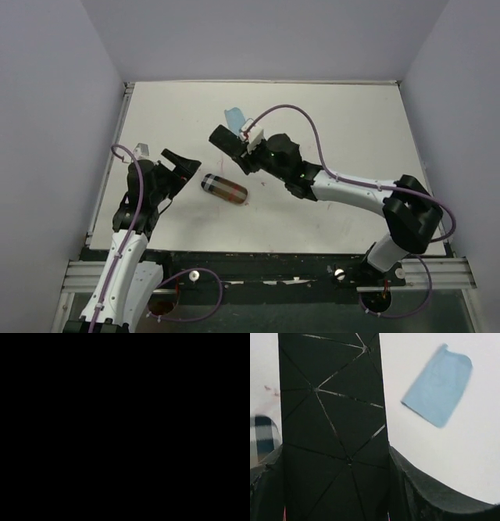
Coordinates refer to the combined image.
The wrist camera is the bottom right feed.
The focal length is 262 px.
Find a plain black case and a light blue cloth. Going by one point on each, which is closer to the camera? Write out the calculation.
Plain black case: at (330, 377), depth ≈ 12.5 cm
Light blue cloth: at (439, 385), depth ≈ 39.0 cm
Comparison: 12.5 < 39.0
Answer: plain black case
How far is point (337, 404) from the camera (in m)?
0.123
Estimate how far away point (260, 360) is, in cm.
37.1
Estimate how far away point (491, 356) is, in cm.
43.3
